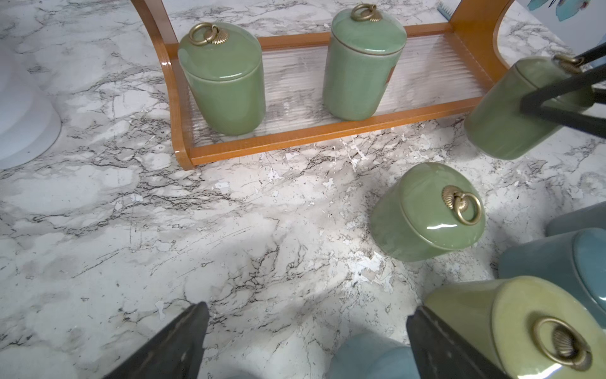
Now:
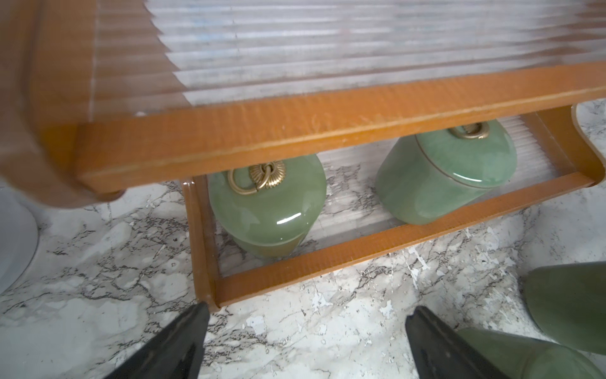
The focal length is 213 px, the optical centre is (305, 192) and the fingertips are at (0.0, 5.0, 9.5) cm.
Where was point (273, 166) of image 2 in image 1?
[219, 29]
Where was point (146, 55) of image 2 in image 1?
out of view
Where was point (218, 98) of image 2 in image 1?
out of view
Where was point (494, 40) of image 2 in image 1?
out of view
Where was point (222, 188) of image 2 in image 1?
[185, 44]
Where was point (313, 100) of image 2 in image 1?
out of view
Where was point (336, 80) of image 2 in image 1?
out of view
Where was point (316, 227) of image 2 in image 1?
[273, 125]
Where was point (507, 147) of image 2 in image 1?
[396, 28]
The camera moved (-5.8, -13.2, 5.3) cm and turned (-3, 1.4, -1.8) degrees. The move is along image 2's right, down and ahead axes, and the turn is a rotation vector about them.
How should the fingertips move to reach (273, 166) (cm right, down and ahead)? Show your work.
In image 1: (219, 29)
Lens distortion: small, but non-square pixels can throw off triangulation
Depth ≈ 12.8 cm
Right of the camera = (x - centre x) * depth / focal length = (273 - 305) * 12.8 / 213 = -1.9 cm
Down from the camera = (y - centre y) * depth / focal length = (166 - 192) * 12.8 / 213 = -1.6 cm
Offset = (right, down, depth) - fingertips = (-1.9, -1.6, 12.8) - (0.0, 5.0, 9.5) = (-1.9, -6.6, 3.3) cm
Between the fingers? no
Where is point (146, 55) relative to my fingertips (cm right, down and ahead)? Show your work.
In image 1: out of view, so can't triangulate
Depth ≈ 8.2 cm
Right of the camera ≈ -6.2 cm
Down from the camera ≈ -5.0 cm
Offset = (right, down, depth) - fingertips = (-6.2, -5.0, 8.2) - (0.0, 5.0, 9.5) = (-6.2, -10.0, -1.3) cm
Between the fingers? no
